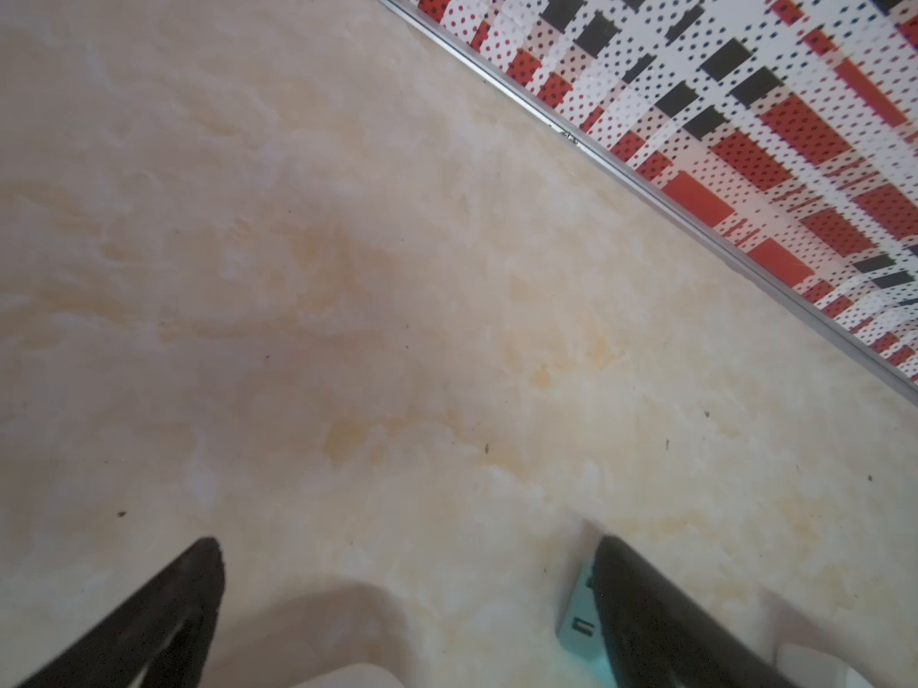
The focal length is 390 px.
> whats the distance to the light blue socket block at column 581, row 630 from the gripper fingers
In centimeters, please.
That's about 14.1 centimeters.
